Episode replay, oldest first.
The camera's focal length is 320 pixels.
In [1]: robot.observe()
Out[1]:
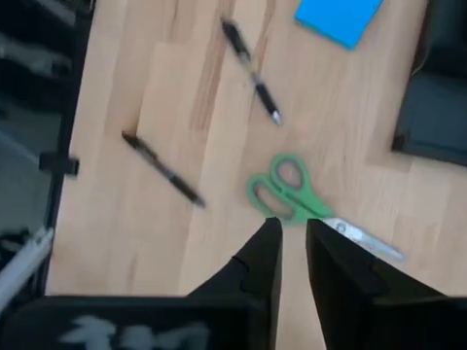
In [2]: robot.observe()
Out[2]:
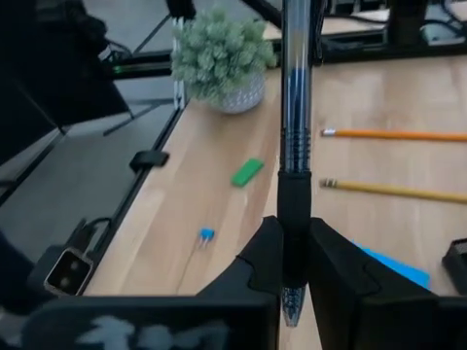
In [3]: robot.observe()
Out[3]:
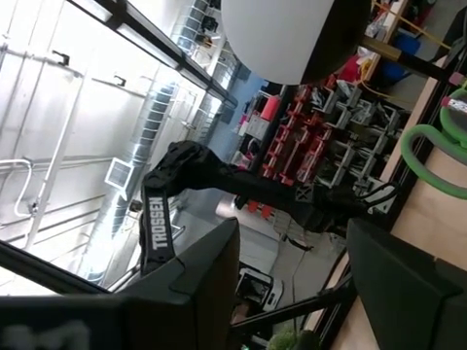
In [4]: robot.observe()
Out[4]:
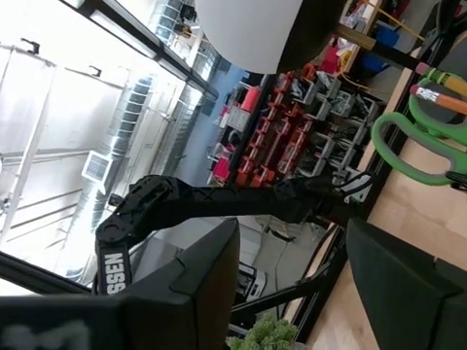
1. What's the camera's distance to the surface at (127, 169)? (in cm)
453.5cm
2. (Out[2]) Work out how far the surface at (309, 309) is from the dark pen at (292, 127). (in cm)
23.6cm
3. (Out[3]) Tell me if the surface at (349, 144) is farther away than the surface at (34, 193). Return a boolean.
false
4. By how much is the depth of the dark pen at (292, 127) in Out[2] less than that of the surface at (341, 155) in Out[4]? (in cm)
201.0cm
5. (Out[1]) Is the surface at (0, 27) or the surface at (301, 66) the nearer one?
the surface at (301, 66)
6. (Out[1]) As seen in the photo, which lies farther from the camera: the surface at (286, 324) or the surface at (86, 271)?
the surface at (86, 271)
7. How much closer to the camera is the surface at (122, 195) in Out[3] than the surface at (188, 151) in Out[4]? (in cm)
105.5cm
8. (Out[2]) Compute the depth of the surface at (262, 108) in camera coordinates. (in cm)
50.3cm
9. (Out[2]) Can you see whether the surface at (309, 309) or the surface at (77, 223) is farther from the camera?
the surface at (77, 223)
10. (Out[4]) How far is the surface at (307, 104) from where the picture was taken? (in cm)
206.5cm
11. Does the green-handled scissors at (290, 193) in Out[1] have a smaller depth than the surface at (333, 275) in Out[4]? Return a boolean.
true
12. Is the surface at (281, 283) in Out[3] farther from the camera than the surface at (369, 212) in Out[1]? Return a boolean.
true
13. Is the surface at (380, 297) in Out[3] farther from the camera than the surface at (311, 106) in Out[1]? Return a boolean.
false
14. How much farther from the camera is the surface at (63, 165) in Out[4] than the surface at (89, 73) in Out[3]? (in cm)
64.0cm
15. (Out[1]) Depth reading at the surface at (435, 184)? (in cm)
32.3cm
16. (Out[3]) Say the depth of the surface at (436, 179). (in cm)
21.3cm
